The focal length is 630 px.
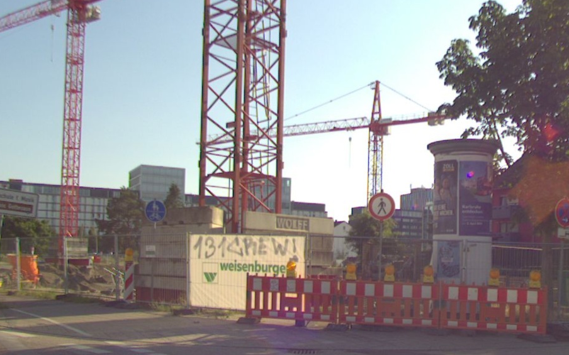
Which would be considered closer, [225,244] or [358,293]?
[358,293]

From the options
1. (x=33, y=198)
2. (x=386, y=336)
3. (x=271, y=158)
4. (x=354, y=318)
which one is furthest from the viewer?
(x=271, y=158)

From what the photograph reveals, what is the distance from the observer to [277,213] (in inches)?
761

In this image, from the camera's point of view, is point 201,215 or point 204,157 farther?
point 204,157

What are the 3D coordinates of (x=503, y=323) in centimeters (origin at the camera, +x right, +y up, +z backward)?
(451, -293, -1242)

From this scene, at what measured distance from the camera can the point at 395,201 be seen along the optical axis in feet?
43.8

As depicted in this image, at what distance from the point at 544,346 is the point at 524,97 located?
5.45 m

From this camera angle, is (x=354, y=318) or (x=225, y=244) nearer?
(x=354, y=318)

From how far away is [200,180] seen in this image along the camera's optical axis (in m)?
21.8

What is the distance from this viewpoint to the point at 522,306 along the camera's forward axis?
15.1 metres

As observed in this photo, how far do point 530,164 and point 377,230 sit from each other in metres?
43.4

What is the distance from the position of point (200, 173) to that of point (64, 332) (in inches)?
400

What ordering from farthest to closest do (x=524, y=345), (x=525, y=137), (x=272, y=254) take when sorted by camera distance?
(x=525, y=137), (x=272, y=254), (x=524, y=345)

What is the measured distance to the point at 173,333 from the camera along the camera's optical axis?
39.2ft

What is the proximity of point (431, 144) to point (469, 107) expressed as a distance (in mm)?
2130

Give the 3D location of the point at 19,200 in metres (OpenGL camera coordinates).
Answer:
(-7.29, -0.65, -18.25)

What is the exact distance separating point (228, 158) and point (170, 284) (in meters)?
4.38

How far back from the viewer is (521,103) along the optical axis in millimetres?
13719

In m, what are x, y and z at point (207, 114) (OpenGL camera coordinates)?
(-2.57, 2.05, -21.96)

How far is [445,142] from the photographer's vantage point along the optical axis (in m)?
14.0

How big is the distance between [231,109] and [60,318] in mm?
10587

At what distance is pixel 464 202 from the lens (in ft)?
44.8

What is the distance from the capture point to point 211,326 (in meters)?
13.0
